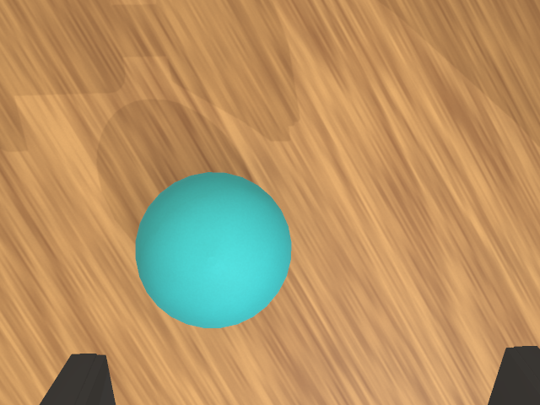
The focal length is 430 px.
What lateral offset separates the ball at (213, 250) from the gripper's fingertips? Report lengths in millimeters. -> Something like 29 mm to the left.
Does pixel (104, 89) lie left or right of the jaws? -> left
From fingertips to pixel (220, 175), what's the distance? Report lengths in millimeters. -> It's 92 mm.
Give the two-axis move, ignoring depth, that centers the gripper on pixel (247, 224). Report lengths in millimeters. -> Needs 16 mm to the left and 17 mm up to point at pixel (247, 224).
tcp to the ball at (213, 250) along the approach axis, how far
Report lengths in millimeters. -> About 50 mm.
Ignoring left-right and up-down, how far ahead of the fingers along the gripper's pointing direction is pixel (104, 89)? Report lengths in millimeters. -> 136 mm from the fingertips.
